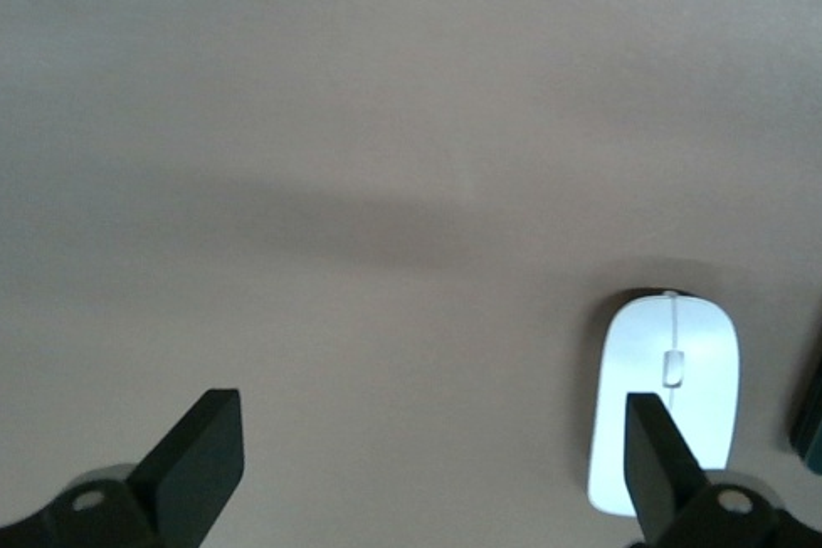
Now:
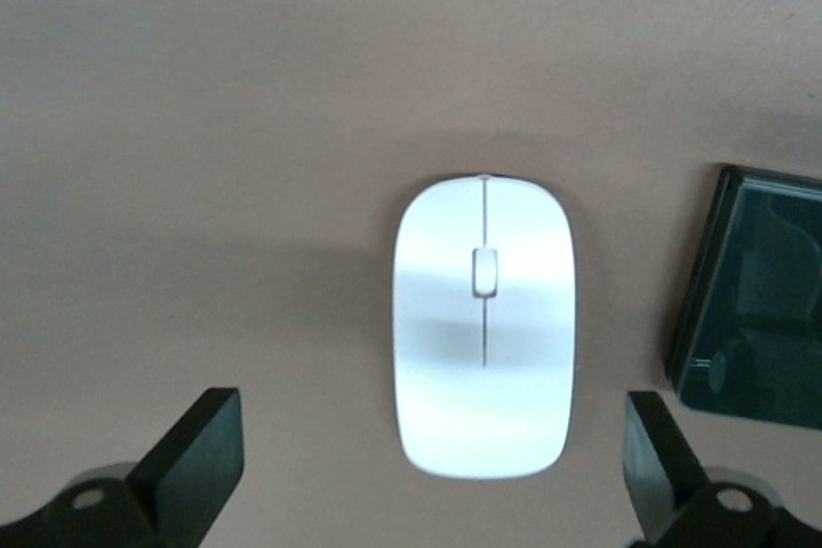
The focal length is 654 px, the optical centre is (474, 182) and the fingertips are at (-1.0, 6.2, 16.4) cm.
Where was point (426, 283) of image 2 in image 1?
[626, 375]
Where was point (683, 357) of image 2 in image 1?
[812, 431]
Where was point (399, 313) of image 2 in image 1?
[602, 398]
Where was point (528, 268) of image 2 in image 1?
[705, 365]
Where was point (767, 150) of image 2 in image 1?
out of view
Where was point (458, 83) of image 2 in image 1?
[655, 223]
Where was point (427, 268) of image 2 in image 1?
[628, 364]
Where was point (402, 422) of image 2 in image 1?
[594, 478]
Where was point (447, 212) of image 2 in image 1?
[646, 323]
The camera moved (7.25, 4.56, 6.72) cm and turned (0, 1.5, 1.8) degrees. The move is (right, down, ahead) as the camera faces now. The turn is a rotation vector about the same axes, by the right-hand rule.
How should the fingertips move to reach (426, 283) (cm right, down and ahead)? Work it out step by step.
Match in image 1: (626, 375)
Lens distortion: small
Corrected for the turn = (626, 375) rotated by (0, -1.5, -1.8) degrees = (614, 369)
Disparity in x = 614 - 426 = 188 px
Pixels from centre = 614 - 474 = 140 px
Depth = (focal length * move right - pixels from centre * move ahead) / disparity = (654 * 7.25 - 140 * 6.72) / 188 = (4741.5 - 940.8) / 188 = 3800.7 / 188 = 20.2 cm
Right of the camera = (x - centre x) * depth / focal length = (426 - 474) * 20.2 / 654 = -1.5 cm
Down from the camera = (y - centre y) * depth / focal length = (283 - 182) * 20.2 / 654 = 3.1 cm
Offset = (right, down, depth) - fingertips = (-1.5, 3.1, 20.2) - (-1.0, 6.2, 16.4) = (-0.5, -3.1, 3.8) cm
Between the fingers? no
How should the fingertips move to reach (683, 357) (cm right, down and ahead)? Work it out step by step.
Match in image 1: (812, 431)
Lens distortion: small
Corrected for the turn = (812, 431) rotated by (0, -1.5, -1.8) degrees = (798, 417)
Disparity in x = 798 - 683 = 115 px
Pixels from centre = 798 - 474 = 324 px
Depth = (focal length * move right - pixels from centre * move ahead) / disparity = (654 * 7.25 - 324 * 6.72) / 115 = (4741.5 - 2177.28) / 115 = 2564.22 / 115 = 22.3 cm
Right of the camera = (x - centre x) * depth / focal length = (683 - 474) * 22.3 / 654 = 7.1 cm
Down from the camera = (y - centre y) * depth / focal length = (357 - 182) * 22.3 / 654 = 6.0 cm
Offset = (right, down, depth) - fingertips = (7.1, 6.0, 22.3) - (-1.0, 6.2, 16.4) = (8.1, -0.2, 5.9) cm
Between the fingers? no
